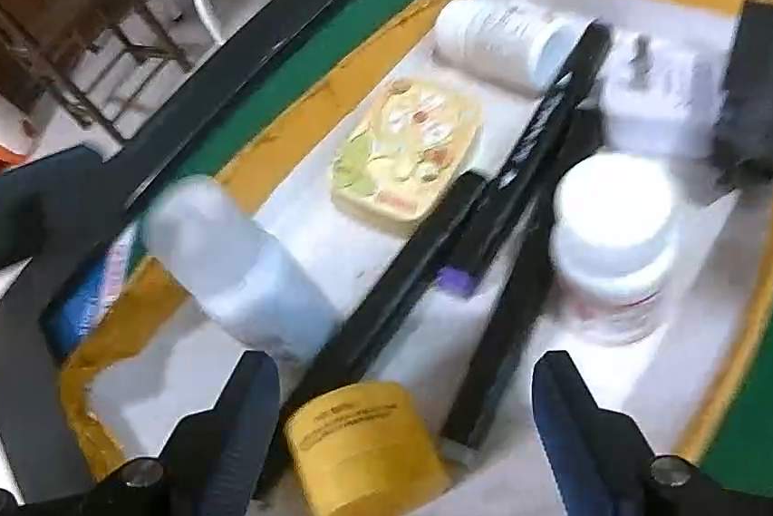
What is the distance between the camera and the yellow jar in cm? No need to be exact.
~14 cm
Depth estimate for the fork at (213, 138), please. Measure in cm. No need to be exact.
not visible
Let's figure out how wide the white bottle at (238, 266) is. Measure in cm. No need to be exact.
~3 cm
